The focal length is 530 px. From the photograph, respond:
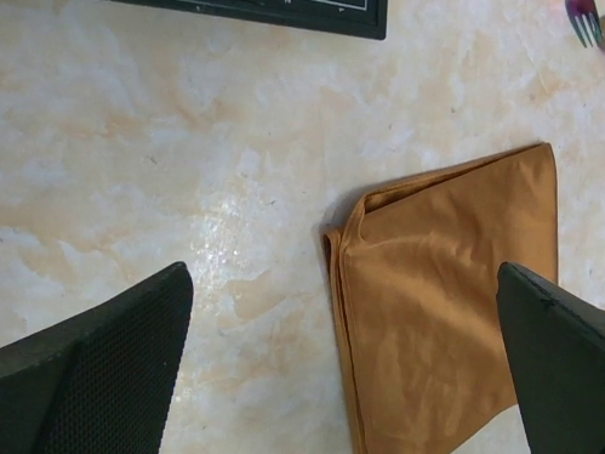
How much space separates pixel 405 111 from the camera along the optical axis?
0.357 meters

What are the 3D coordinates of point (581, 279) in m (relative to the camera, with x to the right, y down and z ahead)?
(0.296, 0.056, 0.533)

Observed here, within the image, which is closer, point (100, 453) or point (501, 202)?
point (100, 453)

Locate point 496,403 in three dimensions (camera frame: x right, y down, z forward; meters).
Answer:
(0.182, 0.165, 0.481)

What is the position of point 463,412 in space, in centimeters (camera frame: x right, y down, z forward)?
(14.3, 16.3, 45.7)

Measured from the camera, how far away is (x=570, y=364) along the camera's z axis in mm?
97

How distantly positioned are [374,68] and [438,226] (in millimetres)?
128

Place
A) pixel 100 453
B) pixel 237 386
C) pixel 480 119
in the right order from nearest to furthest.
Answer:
1. pixel 100 453
2. pixel 237 386
3. pixel 480 119

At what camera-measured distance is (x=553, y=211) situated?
0.470 metres

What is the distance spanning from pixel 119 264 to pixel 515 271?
8.05 inches

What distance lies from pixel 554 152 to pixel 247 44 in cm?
31.9

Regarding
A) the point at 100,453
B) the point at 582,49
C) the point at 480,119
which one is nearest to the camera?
the point at 100,453

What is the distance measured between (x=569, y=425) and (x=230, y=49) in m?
0.245

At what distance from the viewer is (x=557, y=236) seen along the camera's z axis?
486mm

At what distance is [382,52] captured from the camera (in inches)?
13.27

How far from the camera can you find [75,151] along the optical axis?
0.252 meters

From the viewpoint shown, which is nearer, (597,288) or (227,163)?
(227,163)

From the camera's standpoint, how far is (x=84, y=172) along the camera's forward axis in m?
0.256

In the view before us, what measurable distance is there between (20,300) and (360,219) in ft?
0.637

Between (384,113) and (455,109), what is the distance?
70 millimetres

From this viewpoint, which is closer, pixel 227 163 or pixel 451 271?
pixel 227 163

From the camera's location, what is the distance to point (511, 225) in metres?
0.440

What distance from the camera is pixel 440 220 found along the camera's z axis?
1.269 ft
